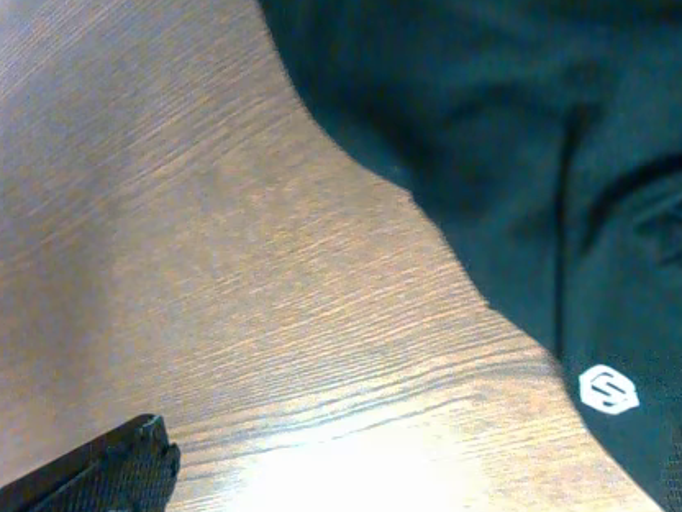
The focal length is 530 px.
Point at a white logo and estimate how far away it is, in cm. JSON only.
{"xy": [607, 388], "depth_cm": 22.3}
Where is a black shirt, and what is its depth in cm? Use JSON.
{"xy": [654, 122], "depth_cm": 20.0}
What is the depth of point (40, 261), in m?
0.361
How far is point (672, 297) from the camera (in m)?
0.200
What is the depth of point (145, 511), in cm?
8.7
